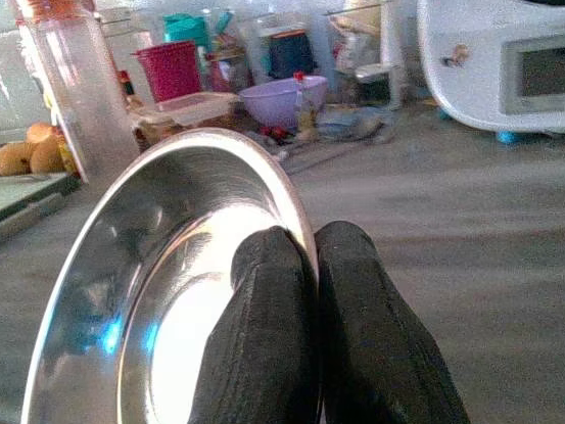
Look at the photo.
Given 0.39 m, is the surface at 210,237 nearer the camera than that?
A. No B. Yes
B.
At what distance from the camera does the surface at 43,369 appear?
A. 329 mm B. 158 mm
B.
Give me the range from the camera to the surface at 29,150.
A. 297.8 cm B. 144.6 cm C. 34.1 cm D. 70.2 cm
D.
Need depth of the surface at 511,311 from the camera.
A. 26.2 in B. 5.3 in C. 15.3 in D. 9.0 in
D.
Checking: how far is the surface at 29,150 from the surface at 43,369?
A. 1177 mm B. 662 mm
B.
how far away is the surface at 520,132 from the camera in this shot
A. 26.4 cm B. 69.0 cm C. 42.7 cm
C.
